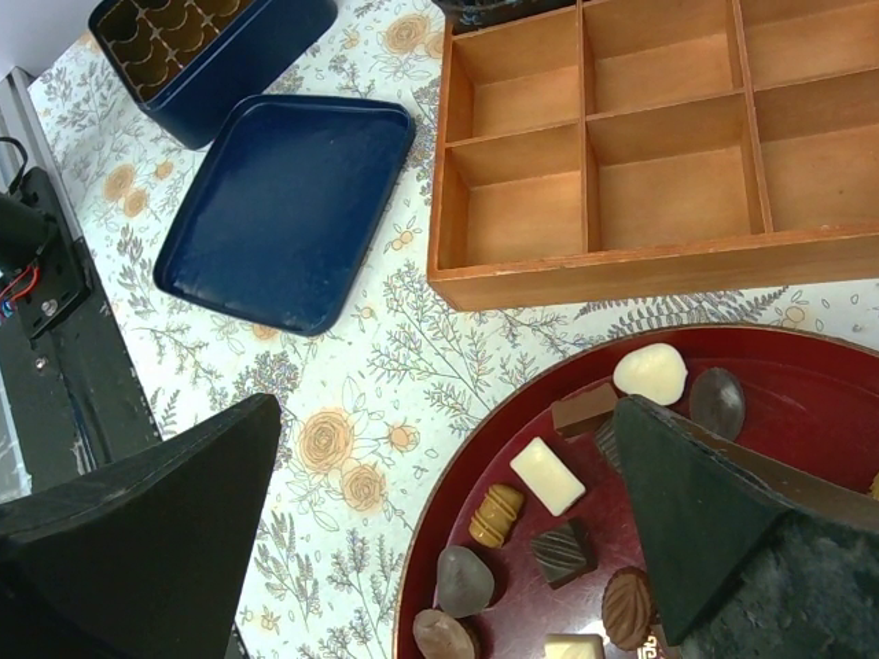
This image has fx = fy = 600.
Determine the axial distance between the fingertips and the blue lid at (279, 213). 28.4 centimetres
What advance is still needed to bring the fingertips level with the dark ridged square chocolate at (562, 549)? 2.3 centimetres
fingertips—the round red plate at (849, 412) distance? 22.3 centimetres
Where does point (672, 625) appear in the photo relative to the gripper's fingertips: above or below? Below
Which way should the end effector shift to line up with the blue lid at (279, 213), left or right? Left
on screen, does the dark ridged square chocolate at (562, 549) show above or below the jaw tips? Below
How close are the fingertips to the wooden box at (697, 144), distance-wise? 27.0 centimetres
